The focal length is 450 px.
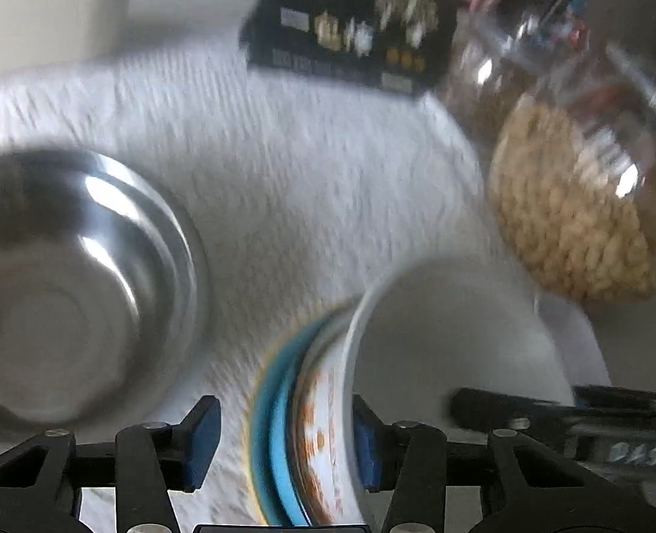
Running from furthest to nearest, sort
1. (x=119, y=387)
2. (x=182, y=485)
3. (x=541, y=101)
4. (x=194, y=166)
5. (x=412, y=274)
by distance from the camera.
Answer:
(x=541, y=101)
(x=194, y=166)
(x=119, y=387)
(x=412, y=274)
(x=182, y=485)

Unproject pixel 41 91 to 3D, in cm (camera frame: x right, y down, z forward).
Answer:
(-23.9, -15.7, 30.4)

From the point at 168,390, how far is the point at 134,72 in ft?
1.059

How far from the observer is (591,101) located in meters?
0.366

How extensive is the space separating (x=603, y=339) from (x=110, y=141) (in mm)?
557

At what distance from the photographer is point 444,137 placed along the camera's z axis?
0.516m

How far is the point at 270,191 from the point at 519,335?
228mm

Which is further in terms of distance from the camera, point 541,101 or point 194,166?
point 541,101

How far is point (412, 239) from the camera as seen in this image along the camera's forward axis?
39.1cm

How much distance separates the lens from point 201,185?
0.321 metres

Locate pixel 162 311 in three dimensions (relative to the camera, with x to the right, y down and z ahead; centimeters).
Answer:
(-8.7, 2.3, 22.3)

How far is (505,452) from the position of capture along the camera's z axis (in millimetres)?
83

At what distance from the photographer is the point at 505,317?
18.1cm

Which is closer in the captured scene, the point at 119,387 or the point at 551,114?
the point at 119,387

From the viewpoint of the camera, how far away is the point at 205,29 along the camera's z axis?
451mm

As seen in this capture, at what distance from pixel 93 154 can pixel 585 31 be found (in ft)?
10.922

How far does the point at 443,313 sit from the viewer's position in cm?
18.8

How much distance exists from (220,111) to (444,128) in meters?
0.284

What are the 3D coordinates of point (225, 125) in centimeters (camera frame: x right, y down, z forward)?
(-8.6, -12.4, 36.9)

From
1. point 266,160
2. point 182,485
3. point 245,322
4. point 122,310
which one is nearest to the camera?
point 182,485

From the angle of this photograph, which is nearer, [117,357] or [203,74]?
[117,357]

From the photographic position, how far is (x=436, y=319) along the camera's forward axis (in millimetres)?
189

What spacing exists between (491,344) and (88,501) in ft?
0.682
